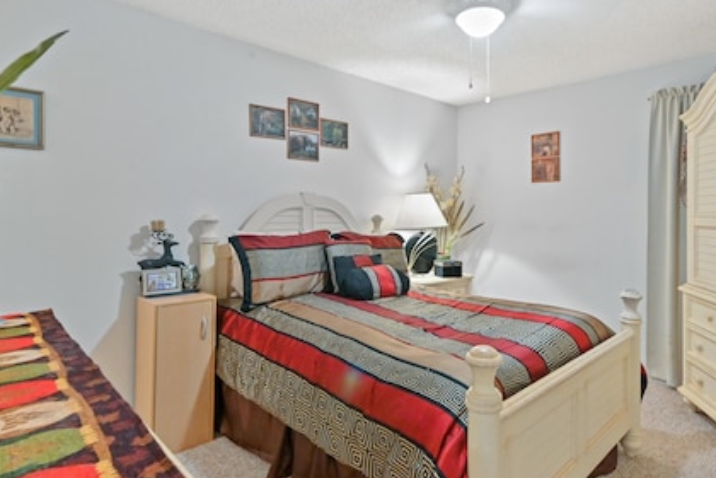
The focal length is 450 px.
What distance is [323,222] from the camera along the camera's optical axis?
3508mm

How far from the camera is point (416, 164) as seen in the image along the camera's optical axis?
13.8 ft

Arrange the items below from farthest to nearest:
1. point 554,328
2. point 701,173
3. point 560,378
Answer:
point 701,173
point 554,328
point 560,378

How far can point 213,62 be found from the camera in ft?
9.66

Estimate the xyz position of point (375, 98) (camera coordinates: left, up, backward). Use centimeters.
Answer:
(-17, 122, -383)

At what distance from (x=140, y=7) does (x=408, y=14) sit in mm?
1505

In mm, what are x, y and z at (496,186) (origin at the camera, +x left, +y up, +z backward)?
(-1368, 512, -4237)

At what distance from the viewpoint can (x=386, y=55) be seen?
3159 millimetres

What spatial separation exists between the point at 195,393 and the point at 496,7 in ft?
8.53

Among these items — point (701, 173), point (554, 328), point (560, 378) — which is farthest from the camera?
point (701, 173)

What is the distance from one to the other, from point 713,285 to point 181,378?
118 inches

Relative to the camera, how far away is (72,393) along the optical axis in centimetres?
112

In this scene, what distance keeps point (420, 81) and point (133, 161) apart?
2.25m

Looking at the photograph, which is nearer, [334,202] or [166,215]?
[166,215]

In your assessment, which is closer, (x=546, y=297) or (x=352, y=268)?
(x=352, y=268)

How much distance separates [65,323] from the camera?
8.35ft

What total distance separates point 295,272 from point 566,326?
1.59 metres

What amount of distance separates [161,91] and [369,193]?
172 cm

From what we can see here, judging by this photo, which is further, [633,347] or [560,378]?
[633,347]

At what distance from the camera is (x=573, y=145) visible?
361 centimetres

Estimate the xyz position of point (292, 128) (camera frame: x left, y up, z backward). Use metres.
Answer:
(0.46, 0.81, -3.33)

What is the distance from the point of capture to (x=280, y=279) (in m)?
2.75

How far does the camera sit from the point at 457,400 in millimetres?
1472
